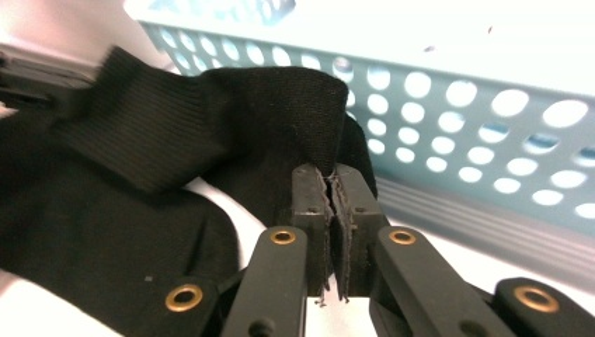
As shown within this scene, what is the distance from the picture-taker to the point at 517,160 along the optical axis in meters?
0.119

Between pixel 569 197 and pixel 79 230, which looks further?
pixel 79 230

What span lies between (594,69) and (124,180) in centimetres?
29.8

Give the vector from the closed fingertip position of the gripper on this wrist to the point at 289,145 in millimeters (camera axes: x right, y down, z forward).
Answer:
(-12, -17, 30)

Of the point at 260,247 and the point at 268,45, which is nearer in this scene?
the point at 260,247

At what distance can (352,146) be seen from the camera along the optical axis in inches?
5.30

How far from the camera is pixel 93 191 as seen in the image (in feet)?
0.647

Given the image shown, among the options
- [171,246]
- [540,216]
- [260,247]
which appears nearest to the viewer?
[260,247]

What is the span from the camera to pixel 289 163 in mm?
149

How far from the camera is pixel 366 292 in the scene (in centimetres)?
7.9

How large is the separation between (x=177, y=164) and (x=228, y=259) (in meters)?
0.063

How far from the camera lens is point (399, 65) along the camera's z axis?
107mm

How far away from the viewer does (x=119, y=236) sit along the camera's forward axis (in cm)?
17.5

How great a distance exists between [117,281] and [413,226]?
0.156 m

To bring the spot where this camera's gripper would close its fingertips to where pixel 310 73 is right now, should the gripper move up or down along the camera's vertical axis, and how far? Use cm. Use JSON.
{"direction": "up", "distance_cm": 3.9}

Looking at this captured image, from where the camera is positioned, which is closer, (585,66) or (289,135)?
(289,135)

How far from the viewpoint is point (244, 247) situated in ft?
0.525

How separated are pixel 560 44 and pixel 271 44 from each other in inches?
7.80

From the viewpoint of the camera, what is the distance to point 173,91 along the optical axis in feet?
0.607

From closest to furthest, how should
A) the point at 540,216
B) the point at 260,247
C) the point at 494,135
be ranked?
the point at 260,247 < the point at 494,135 < the point at 540,216

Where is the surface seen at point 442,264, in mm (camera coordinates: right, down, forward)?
(29, 19, 61)

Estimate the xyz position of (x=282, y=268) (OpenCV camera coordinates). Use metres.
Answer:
(-0.003, 0.020, 0.060)

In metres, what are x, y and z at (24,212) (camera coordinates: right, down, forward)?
(-0.173, 0.028, 0.193)

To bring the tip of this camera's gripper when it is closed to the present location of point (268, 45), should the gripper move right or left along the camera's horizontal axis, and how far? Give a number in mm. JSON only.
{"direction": "left", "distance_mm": 20}

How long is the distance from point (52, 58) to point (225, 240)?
1.015ft

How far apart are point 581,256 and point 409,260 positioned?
12.4 cm

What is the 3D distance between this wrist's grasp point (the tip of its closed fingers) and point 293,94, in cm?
3.6
